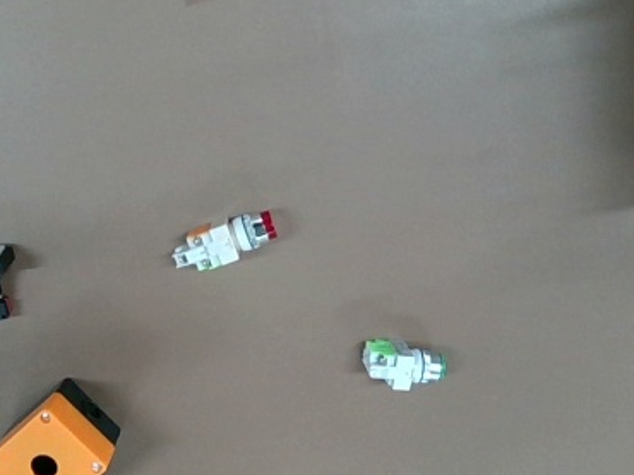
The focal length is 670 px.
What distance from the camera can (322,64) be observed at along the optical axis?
522mm

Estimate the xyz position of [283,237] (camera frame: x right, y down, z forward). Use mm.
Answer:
(-29, 0, 551)

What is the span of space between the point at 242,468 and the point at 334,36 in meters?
0.382

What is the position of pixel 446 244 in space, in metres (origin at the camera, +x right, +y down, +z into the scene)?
(0.105, 0.006, 0.566)

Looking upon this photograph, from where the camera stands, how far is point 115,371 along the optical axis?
1.850 ft

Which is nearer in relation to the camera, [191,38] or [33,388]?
[191,38]

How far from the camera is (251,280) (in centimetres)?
55.6

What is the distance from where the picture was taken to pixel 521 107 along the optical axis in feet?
1.792

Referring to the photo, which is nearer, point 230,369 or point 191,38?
point 191,38

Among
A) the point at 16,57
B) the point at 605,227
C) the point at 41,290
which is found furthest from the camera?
the point at 605,227

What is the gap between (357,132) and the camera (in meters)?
0.537

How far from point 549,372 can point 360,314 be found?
0.175 metres

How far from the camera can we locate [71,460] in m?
0.511

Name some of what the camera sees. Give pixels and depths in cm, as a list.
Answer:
- orange box (50, 453): 50.7 cm

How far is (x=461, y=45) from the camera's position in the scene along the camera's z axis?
53.0cm

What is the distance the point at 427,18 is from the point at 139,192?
26.2cm

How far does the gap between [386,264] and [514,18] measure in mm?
214

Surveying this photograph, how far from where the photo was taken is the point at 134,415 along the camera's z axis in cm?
57.5
